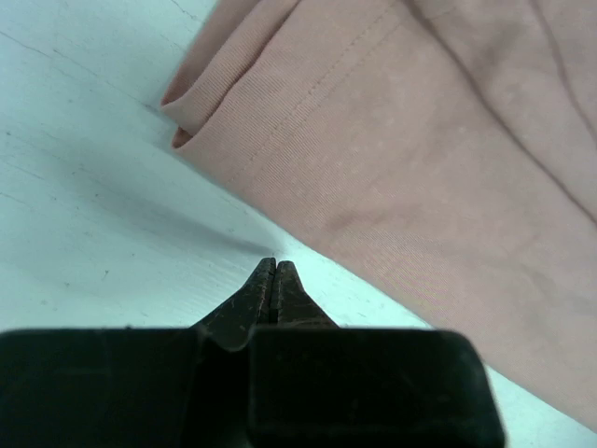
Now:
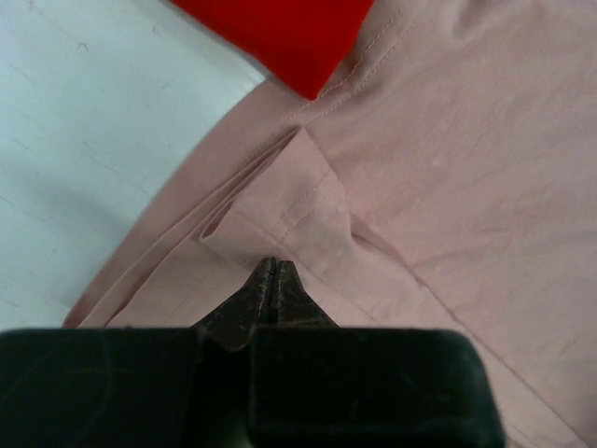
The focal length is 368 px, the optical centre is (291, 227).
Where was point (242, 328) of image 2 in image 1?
on the gripper
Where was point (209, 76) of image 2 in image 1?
out of view
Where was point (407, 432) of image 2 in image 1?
on the gripper
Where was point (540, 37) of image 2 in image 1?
out of view
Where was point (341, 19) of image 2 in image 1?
out of view
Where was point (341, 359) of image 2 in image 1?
on the gripper
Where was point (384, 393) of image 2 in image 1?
on the gripper
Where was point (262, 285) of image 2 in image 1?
on the gripper
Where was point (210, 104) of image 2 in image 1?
out of view
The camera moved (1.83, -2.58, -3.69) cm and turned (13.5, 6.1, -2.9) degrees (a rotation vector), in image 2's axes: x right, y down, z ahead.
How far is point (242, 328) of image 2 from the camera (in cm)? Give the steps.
In image 1: it moves with the camera, so can't triangulate
Depth ≈ 8.0 cm
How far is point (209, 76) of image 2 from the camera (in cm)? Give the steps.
In image 1: out of view, so can't triangulate
Depth ≈ 13.9 cm
